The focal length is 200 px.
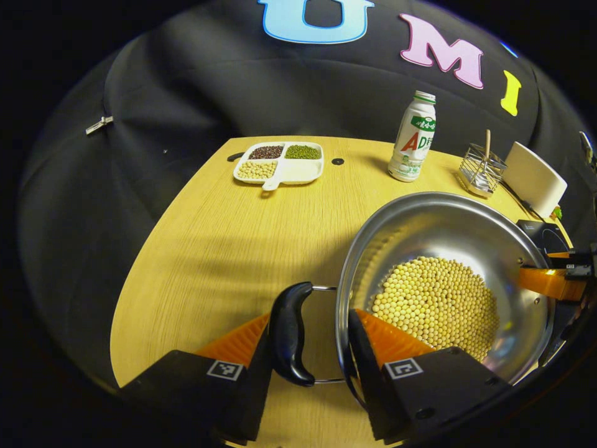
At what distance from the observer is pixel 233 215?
27.4 centimetres

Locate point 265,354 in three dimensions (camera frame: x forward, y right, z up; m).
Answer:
(0.085, -0.019, -0.079)

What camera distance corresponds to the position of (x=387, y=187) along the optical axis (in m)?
0.326

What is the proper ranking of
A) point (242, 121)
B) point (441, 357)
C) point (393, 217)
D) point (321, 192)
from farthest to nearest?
point (242, 121) → point (321, 192) → point (393, 217) → point (441, 357)

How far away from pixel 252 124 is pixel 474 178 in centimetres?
59.4

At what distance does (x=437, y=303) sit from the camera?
162 millimetres

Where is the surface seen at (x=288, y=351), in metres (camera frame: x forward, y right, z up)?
(0.089, -0.007, -0.079)

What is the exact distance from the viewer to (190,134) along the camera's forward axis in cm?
49.3

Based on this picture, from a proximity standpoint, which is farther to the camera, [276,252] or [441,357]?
[276,252]

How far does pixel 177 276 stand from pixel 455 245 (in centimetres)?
35.1

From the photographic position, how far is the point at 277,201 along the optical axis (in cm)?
29.5

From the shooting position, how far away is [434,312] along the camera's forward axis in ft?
0.509

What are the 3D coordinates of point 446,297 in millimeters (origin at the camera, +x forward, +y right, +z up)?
(166, 167, -95)

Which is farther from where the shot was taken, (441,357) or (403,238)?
(403,238)

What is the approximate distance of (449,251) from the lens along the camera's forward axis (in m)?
0.201

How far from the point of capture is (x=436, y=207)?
0.582 ft

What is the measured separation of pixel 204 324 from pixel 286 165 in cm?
30.3

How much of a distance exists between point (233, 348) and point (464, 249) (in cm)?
28.0

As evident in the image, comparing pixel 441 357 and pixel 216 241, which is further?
pixel 216 241

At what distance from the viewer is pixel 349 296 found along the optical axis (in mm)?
120

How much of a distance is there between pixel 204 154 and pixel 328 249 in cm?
55.3

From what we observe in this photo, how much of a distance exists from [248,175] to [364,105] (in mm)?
425

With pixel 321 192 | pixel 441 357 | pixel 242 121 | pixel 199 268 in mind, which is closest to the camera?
pixel 441 357
